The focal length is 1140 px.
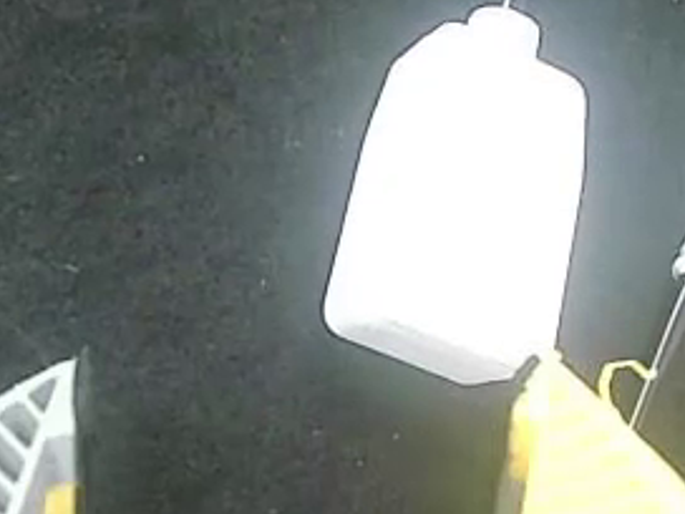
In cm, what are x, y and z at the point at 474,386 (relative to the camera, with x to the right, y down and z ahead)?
(2.0, 2.0, 18.5)

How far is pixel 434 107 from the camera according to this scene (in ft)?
0.57

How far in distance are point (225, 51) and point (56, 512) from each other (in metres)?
0.09

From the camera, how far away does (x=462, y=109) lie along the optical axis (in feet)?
0.57

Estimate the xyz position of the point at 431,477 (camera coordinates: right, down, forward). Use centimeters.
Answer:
(1.3, 3.3, 17.8)

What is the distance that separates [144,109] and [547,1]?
81 mm

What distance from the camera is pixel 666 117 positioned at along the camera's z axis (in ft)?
0.71

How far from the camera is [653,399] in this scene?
0.657ft

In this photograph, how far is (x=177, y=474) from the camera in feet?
0.53

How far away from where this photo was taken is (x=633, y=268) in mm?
205

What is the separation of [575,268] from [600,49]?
0.04m

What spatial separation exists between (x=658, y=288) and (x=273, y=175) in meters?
0.07

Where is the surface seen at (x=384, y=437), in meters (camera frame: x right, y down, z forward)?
(0.006, 0.027, 0.176)

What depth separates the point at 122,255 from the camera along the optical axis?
6.46 inches

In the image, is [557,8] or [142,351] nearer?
[142,351]

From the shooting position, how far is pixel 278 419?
6.65 inches

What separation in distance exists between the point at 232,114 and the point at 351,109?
0.02 metres

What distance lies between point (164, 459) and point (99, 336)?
0.77 inches

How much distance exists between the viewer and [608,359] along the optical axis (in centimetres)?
19.8
